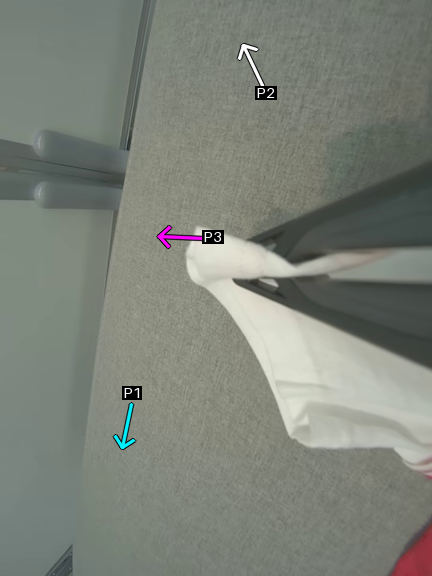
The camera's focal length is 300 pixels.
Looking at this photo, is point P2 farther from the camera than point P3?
no
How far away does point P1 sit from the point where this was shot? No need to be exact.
26 cm.
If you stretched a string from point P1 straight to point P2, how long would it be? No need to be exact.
Around 31 cm.
